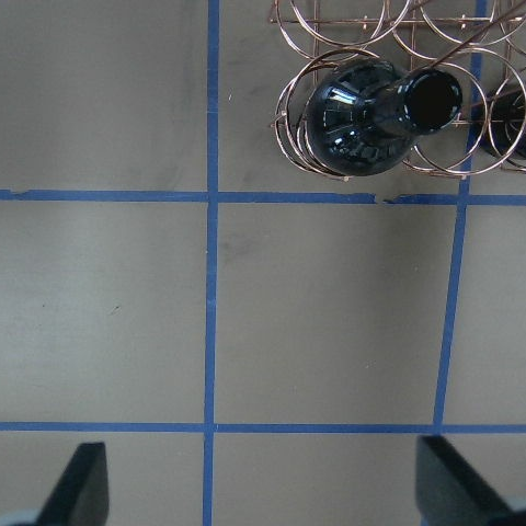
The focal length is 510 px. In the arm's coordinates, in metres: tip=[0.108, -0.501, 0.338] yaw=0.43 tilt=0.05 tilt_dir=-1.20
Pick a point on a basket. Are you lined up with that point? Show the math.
Basket: pixel (339, 22)
Where the gripper would land: (234, 272)
Error right in the image ~ 0.094 m
Error up in the image ~ 0.226 m
Image right, in the arm's axes = (cos(yaw), sin(yaw)) = (cos(0.43), sin(0.43)) = (0.909, 0.417)
Image up, in the arm's axes = (-sin(yaw), cos(yaw)) = (-0.417, 0.909)
Move = error right * image right + error up * image up = 0.094 * (0.909, 0.417) + 0.226 * (-0.417, 0.909) = (-0.009, 0.245) m
Goal = tip + move = (0.108, -0.501) + (-0.009, 0.245) = (0.099, -0.256) m
Length of the move = sqrt((-0.009)**2 + 0.245**2) = 0.245 m
Lined up (within 0.02 m)? 0.245 >= 0.02, so no
